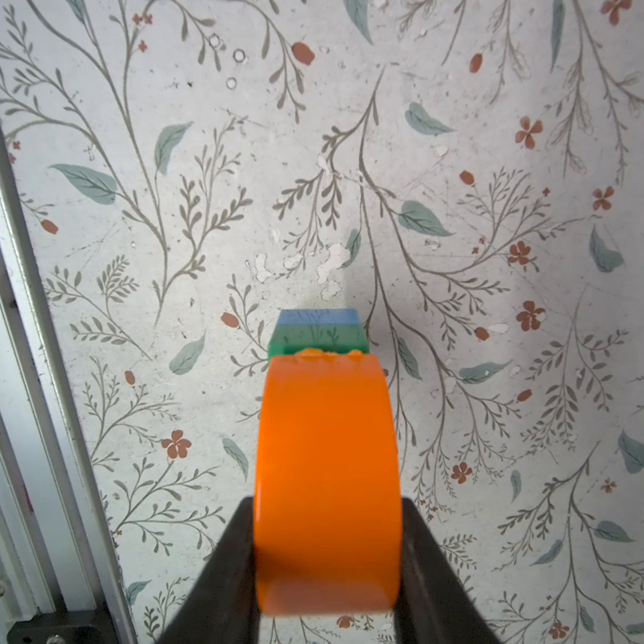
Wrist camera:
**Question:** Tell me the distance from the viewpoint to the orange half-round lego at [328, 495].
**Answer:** Depth: 76 millimetres.

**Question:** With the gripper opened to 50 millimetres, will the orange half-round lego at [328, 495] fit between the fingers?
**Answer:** yes

